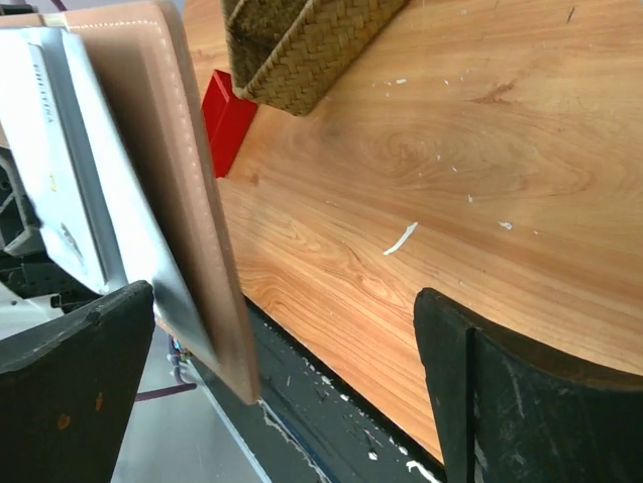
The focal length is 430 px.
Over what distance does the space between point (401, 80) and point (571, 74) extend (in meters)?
0.111

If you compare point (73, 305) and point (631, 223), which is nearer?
point (631, 223)

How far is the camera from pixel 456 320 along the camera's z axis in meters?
0.109

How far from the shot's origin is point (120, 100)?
0.373 feet

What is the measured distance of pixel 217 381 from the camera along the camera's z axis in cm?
46.8

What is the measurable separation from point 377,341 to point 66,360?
0.225 metres

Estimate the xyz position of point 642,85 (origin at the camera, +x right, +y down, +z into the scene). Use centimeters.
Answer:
(13.3, -6.5, 18.4)

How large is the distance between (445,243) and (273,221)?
19.4cm

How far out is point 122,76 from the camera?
0.354ft

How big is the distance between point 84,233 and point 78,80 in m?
0.058

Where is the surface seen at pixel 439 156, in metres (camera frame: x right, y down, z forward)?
(0.070, -0.051, 0.263)

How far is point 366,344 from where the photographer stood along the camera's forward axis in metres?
0.300

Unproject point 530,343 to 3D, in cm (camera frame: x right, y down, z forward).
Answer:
(4.4, 2.2, 9.4)

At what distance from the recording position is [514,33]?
0.755 feet

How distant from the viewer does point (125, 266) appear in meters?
0.152

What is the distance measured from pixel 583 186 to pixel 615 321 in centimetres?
6.0

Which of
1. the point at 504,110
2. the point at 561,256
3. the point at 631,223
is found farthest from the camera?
the point at 504,110

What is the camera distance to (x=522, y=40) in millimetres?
227

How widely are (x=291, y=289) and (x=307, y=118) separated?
149mm

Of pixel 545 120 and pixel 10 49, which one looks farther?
pixel 545 120

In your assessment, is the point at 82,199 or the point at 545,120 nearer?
the point at 82,199

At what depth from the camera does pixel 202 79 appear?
58.4 cm

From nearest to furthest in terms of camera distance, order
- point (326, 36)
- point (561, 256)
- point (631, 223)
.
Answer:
point (631, 223)
point (561, 256)
point (326, 36)
